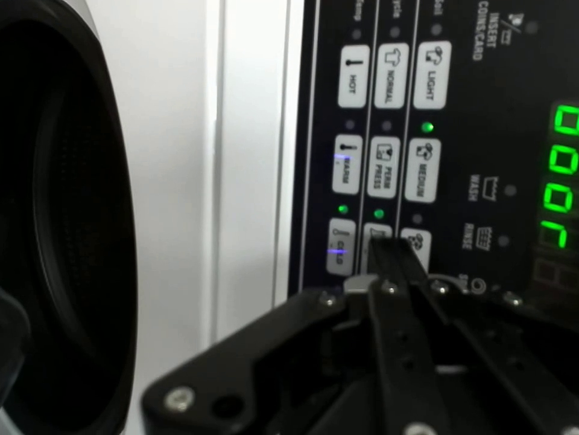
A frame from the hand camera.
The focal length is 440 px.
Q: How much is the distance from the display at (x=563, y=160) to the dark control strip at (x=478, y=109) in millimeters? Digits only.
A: 35
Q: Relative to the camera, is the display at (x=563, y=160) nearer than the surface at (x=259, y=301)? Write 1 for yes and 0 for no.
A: 1
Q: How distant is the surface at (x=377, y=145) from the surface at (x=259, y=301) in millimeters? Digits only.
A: 99
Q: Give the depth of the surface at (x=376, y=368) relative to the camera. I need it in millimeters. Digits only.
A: 88
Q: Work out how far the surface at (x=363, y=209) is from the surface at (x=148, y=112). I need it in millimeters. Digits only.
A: 149
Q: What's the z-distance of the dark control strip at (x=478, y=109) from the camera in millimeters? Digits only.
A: 163
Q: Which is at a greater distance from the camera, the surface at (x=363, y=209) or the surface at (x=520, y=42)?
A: surface at (x=363, y=209)
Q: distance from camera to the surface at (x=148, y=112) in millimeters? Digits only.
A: 265
